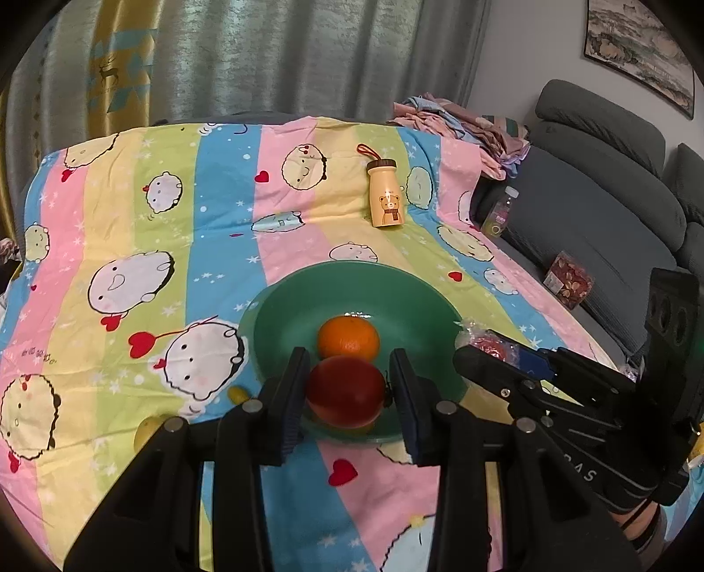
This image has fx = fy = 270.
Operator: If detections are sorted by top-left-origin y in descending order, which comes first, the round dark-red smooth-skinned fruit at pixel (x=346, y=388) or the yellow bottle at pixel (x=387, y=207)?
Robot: the round dark-red smooth-skinned fruit
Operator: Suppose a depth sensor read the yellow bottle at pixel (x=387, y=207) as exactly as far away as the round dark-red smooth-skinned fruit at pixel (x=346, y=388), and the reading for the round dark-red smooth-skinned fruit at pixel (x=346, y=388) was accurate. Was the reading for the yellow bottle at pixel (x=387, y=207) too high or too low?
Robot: too low
